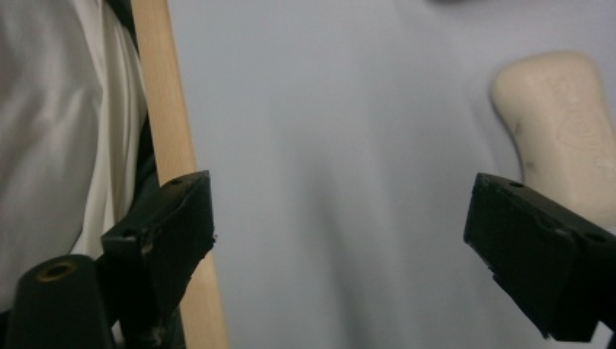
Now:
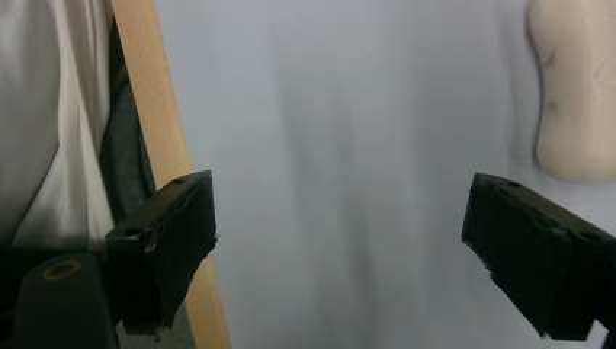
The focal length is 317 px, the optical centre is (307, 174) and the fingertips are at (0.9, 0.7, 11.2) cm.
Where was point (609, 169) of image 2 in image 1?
[594, 214]
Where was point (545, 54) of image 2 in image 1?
[513, 124]
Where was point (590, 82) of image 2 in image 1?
[554, 142]
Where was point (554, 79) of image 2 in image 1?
[525, 142]
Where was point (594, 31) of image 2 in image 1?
[546, 103]
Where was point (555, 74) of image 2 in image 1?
[525, 139]
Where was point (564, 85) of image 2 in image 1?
[534, 146]
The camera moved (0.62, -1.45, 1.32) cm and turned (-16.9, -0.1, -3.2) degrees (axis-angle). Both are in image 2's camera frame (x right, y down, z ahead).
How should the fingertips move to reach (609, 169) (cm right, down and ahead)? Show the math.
Match in image 1: (594, 214)
Lens distortion: small
With the camera's turn undone = (594, 214) rotated by (16.9, 0.1, 3.2) degrees = (595, 136)
Shift in y = 136 - 169 = -33 px
Pixels from centre = 136 - 174 = -38 px
Depth = (focal length * move down - pixels from centre * move ahead) / shift = (317 * (-1.45) - (-38) * 1.32) / (-33) = (-459.65 - (-50.16)) / (-33) = -409.49 / (-33) = 12.4 cm
Right of the camera = (x - centre x) * depth / focal length = (609 - 307) * 12.4 / 317 = 11.8 cm
Down from the camera = (y - centre y) * depth / focal length = (169 - 174) * 12.4 / 317 = -0.2 cm
Offset = (right, down, depth) - fingertips = (11.8, -0.2, 12.4) - (0.9, 0.7, 11.2) = (10.9, -0.9, 1.2) cm
Between the fingers? no
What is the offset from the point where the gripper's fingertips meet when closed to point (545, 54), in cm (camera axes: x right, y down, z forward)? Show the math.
Match in image 1: (513, 124)
Lens distortion: small
With the camera's turn undone = (513, 124) rotated by (16.9, 0.1, 3.2) degrees = (538, 34)
Shift in y = 34 - 54 = -20 px
Pixels from centre = 34 - 174 = -140 px
Depth = (focal length * move down - pixels from centre * move ahead) / shift = (317 * (-1.45) - (-140) * 1.32) / (-20) = (-459.65 - (-184.8)) / (-20) = -274.85 / (-20) = 13.7 cm
Right of the camera ~ 10.4 cm
Down from the camera ~ -5.3 cm
Offset = (right, down, depth) - fingertips = (10.4, -5.3, 13.7) - (0.9, 0.7, 11.2) = (9.5, -6.0, 2.5) cm
Between the fingers? no
